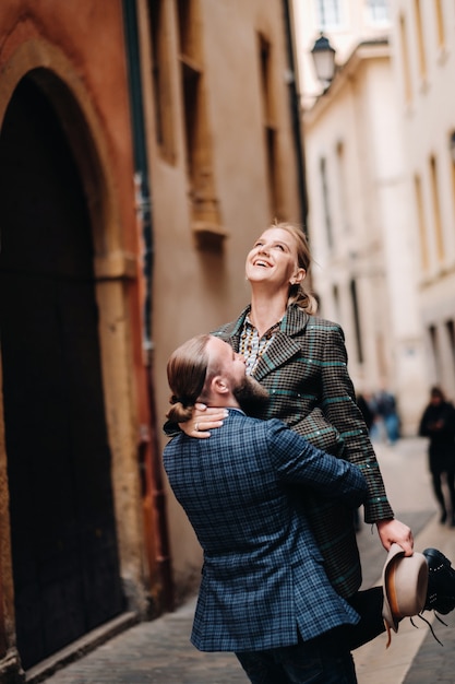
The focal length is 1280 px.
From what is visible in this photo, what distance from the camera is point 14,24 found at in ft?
24.4

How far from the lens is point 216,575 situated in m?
4.02

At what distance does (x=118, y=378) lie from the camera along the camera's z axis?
9000 millimetres

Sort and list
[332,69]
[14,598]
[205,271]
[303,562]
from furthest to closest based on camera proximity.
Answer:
[332,69] → [205,271] → [14,598] → [303,562]

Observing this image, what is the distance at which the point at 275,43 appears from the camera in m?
15.8

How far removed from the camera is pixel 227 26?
13328 millimetres

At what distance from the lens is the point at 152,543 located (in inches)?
367

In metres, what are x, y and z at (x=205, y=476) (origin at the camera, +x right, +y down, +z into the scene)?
(-0.07, 0.41, 3.92)

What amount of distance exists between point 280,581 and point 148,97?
269 inches

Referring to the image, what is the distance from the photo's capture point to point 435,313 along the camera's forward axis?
2809 centimetres

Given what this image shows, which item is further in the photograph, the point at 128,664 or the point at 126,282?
the point at 126,282

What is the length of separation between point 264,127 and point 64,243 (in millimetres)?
6700

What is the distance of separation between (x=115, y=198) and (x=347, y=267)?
1278 inches

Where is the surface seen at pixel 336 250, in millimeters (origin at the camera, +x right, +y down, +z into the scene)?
(3660, -3056, 43031)

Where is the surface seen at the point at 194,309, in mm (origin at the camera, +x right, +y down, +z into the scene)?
(-286, -281, 11211)

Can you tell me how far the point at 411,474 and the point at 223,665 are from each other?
14783mm

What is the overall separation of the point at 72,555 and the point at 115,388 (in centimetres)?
143

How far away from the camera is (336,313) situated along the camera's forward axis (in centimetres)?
4362

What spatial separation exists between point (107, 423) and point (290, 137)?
27.0 feet

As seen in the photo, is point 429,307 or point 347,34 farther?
point 347,34

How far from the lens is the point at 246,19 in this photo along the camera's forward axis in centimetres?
1414

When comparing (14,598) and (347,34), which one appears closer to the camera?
(14,598)

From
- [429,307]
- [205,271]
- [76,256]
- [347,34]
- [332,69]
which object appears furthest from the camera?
[347,34]
